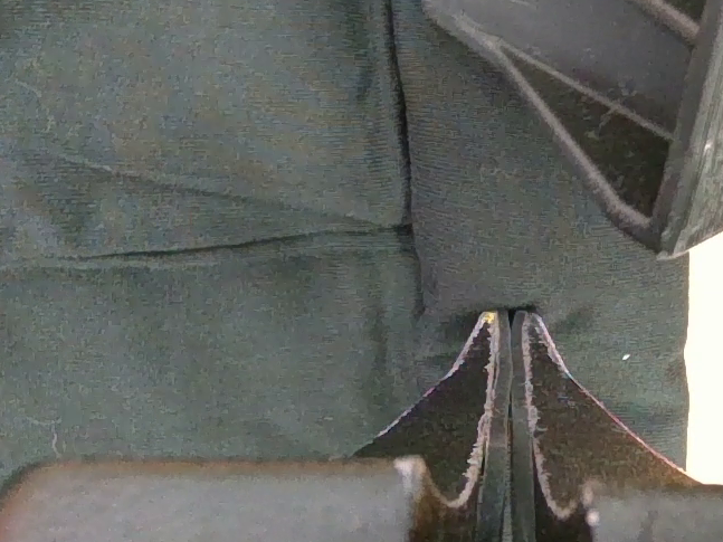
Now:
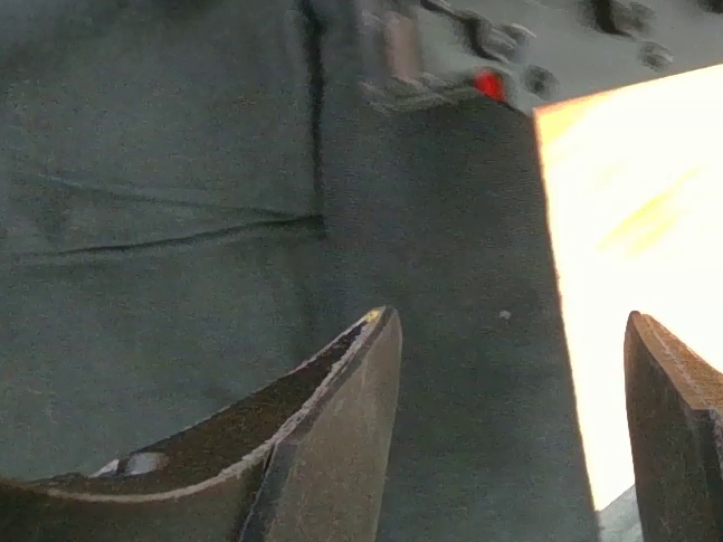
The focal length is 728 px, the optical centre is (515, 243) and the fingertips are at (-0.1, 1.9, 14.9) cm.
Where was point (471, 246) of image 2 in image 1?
[585, 274]
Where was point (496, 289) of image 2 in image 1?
[617, 326]
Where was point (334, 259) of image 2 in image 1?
[421, 277]
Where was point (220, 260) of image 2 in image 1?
[280, 273]
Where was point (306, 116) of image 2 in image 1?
[399, 98]
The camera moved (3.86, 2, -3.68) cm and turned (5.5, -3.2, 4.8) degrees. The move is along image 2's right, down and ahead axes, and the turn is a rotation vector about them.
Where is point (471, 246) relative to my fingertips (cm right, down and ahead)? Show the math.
Same point in image 1: (585, 274)
Lens distortion: small
With the camera's turn undone = (585, 274) rotated by (-5.5, 3.2, -4.8) degrees = (632, 337)
Disparity in x = 632 - 471 = 161 px
Pixels from centre = 632 - 515 = 117 px
Depth = (focal length · move right - pixels from centre · move ahead) / disparity = (728 · 3.86 - 117 · (-3.68)) / 161 = (2810.08 - (-430.56)) / 161 = 3240.64 / 161 = 20.1 cm
Right of the camera = (x - centre x) · depth / focal length = (471 - 515) · 20.1 / 728 = -1.2 cm
Down from the camera = (y - centre y) · depth / focal length = (246 - 243) · 20.1 / 728 = 0.1 cm
From the fingertips = (right, down, depth) - fingertips = (-1.2, 0.1, 20.1) - (-0.1, 1.9, 14.9) = (-1.1, -1.8, 5.2) cm
Would the fingertips close on that exact spot? no
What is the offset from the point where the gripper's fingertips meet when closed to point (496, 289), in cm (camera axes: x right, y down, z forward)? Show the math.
Same point in image 1: (617, 326)
Lens distortion: small
With the camera's turn undone = (617, 326) rotated by (-5.5, 3.2, -4.8) degrees = (670, 388)
Disparity in x = 670 - 496 = 174 px
Pixels from centre = 670 - 515 = 155 px
Depth = (focal length · move right - pixels from centre · move ahead) / disparity = (728 · 3.86 - 155 · (-3.68)) / 174 = (2810.08 - (-570.4)) / 174 = 3380.48 / 174 = 19.4 cm
Right of the camera = (x - centre x) · depth / focal length = (496 - 515) · 19.4 / 728 = -0.5 cm
Down from the camera = (y - centre y) · depth / focal length = (289 - 243) · 19.4 / 728 = 1.2 cm
From the fingertips = (right, down, depth) - fingertips = (-0.5, 1.2, 19.4) - (-0.1, 1.9, 14.9) = (-0.4, -0.7, 4.5) cm
Would the fingertips close on that exact spot? no
